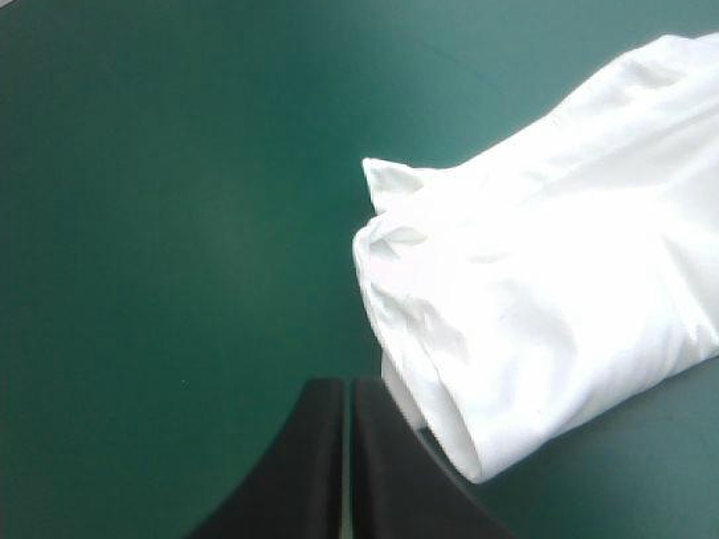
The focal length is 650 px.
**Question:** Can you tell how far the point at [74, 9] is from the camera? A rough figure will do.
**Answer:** That's 59 cm.

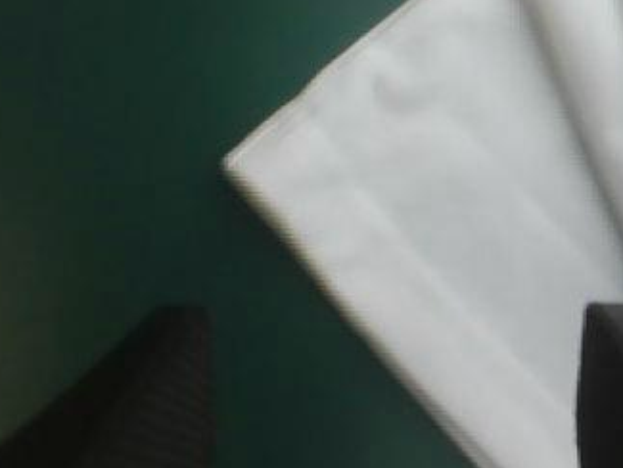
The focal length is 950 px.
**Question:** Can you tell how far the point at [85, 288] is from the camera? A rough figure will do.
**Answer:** That's 22 cm.

